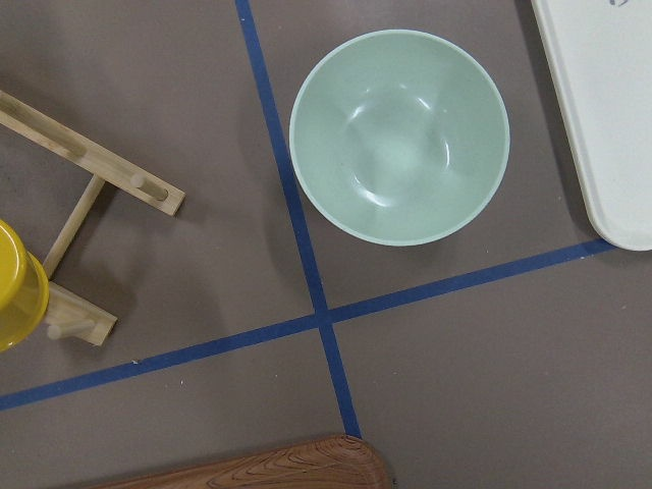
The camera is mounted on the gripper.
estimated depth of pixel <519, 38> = 34.8 centimetres
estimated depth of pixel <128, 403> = 33.5 centimetres
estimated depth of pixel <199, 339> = 33.7 centimetres
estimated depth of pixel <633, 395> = 33.4 centimetres
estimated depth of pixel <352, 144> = 33.2 centimetres
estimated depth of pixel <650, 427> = 33.2 centimetres
